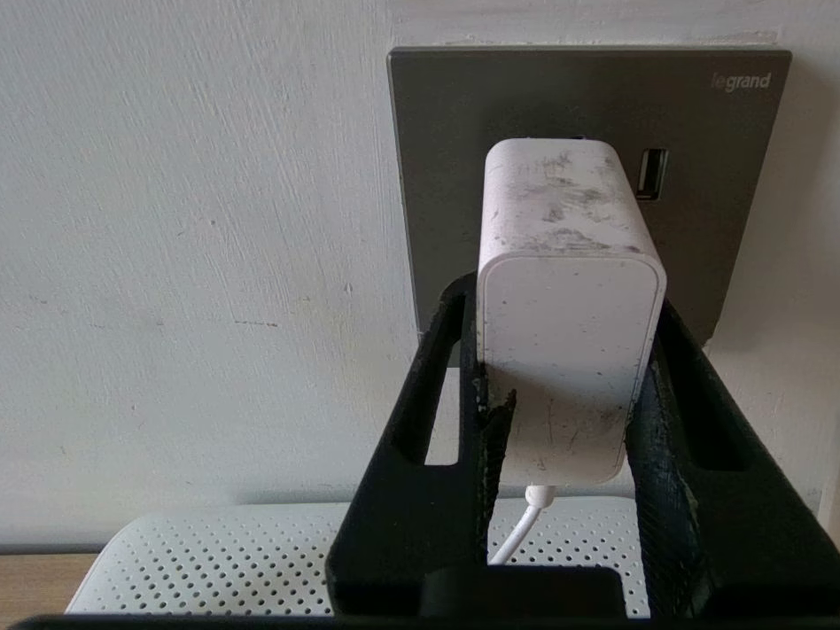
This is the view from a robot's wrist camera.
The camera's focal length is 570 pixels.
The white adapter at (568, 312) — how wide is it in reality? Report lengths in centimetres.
3.0 centimetres.
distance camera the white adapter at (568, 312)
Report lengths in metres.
0.094 metres.
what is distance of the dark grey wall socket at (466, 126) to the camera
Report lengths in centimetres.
12.9 centimetres.
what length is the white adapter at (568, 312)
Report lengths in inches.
2.8 inches.
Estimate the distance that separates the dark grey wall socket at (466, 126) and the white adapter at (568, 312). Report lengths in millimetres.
58 millimetres.
